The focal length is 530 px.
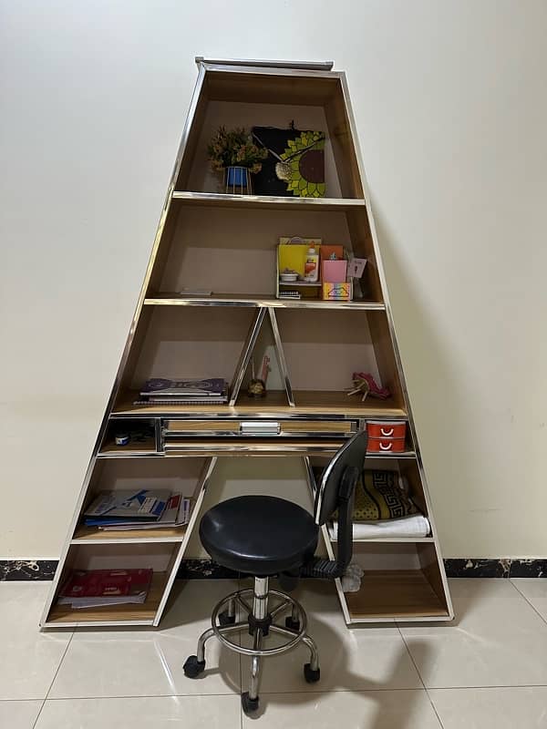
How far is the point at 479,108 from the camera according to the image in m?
2.07

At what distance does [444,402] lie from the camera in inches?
89.4

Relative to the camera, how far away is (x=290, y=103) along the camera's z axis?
205cm

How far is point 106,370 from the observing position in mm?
2160

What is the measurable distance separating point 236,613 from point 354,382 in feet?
3.45

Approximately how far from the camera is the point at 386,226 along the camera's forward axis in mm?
2123

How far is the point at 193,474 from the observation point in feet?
7.49

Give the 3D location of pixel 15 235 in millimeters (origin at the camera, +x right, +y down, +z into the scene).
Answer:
(-999, -500, 2051)

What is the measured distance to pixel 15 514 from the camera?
2240mm

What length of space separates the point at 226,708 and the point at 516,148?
2.29 m

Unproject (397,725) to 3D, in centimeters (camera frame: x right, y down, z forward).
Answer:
(38, 112, 164)

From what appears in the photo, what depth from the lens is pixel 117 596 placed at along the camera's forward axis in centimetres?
210

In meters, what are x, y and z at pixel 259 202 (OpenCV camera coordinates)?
(-0.05, -0.57, 1.86)

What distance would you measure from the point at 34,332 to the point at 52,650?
1192 mm

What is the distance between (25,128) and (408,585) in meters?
2.39

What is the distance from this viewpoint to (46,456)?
7.24ft

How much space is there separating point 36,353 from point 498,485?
6.76ft

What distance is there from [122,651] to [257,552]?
0.77m
